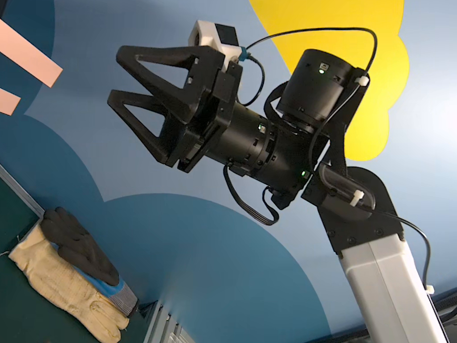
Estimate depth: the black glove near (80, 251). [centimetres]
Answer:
55.6 centimetres
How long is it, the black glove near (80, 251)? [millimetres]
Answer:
170 millimetres
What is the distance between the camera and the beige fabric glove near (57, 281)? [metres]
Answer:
0.513 metres
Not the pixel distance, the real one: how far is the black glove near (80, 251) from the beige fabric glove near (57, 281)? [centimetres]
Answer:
6.1 centimetres
